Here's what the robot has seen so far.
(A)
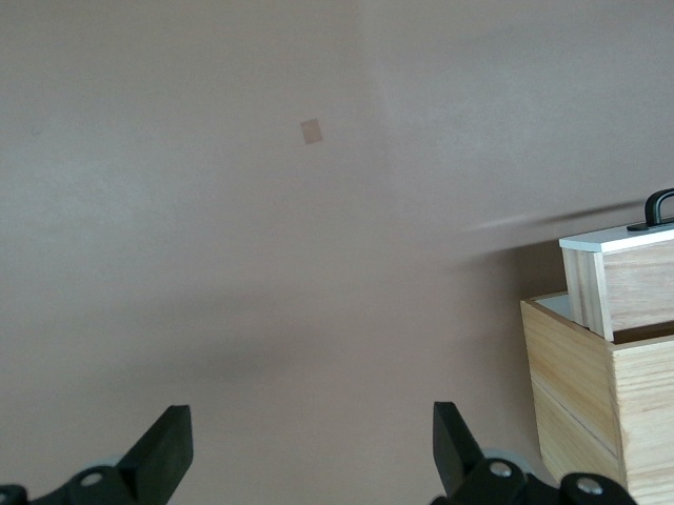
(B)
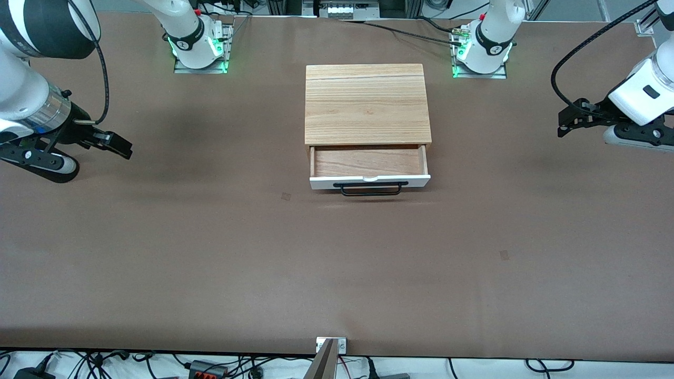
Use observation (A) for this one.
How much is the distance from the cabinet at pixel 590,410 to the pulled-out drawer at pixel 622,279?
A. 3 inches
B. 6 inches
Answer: B. 6 inches
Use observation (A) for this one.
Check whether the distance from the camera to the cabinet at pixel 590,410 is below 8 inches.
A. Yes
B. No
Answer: B. No
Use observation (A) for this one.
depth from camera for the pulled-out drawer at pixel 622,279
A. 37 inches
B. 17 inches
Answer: B. 17 inches
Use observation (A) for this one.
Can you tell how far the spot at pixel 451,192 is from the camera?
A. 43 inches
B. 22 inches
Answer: B. 22 inches
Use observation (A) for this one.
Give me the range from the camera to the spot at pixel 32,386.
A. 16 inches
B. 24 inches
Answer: B. 24 inches
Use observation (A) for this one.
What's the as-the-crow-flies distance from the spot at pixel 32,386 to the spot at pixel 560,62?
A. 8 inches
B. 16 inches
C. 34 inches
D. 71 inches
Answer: C. 34 inches
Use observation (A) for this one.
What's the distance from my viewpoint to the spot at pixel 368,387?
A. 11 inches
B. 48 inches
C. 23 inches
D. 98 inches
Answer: C. 23 inches
